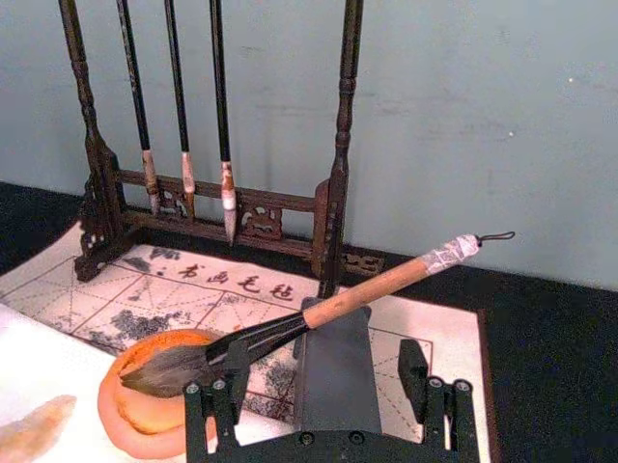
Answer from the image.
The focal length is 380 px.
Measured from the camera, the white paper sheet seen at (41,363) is 11.8 inches away.
